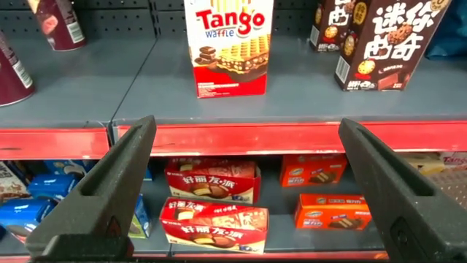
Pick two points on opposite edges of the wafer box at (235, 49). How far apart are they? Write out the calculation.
Real size ≈ 10.5 cm
Edge pixels: (189, 49), (269, 49)
Apparent size = 269 − 189 = 80 px
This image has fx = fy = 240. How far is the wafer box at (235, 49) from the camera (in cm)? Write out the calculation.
Distance from the camera = focal length × real size / apparent size = 240 × 10.5 / 80 = 31.5 cm
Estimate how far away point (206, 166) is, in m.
0.63
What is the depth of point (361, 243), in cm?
59.8
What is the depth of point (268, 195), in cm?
69.5
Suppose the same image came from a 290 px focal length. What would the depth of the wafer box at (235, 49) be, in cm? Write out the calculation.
Distance from the camera = focal length × real size / apparent size = 290 × 10.5 / 80 = 38.1 cm
